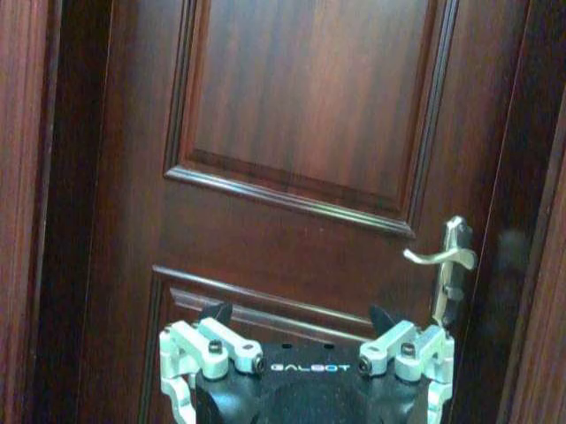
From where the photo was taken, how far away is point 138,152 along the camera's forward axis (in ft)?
1.64

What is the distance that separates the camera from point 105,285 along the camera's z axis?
0.52 metres

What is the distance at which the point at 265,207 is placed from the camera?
50.2cm

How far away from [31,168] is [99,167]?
107 millimetres

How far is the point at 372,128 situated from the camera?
48.9cm

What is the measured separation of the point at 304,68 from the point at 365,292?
1.014ft

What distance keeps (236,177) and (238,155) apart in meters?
0.03

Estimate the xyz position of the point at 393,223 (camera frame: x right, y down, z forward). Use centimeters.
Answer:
(18.4, 0.9, 49.7)

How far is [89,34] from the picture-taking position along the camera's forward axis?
44.2 centimetres

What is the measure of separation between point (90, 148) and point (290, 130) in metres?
0.33

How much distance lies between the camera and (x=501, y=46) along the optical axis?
0.47m

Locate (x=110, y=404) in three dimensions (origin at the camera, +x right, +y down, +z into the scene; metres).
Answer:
(-0.331, 0.265, 0.535)

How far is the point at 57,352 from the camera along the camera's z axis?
0.47 metres

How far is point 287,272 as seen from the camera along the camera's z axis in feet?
1.67

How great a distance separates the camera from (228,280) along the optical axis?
51.2 cm

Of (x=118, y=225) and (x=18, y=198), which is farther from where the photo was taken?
(x=118, y=225)

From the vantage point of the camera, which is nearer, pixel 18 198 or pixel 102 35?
pixel 18 198

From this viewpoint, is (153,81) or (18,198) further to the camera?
(153,81)

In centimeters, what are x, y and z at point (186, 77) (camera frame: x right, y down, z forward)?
(-17.3, -17.8, 49.1)

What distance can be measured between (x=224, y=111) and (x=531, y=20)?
50.6 cm

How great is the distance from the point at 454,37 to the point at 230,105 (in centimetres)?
38.3
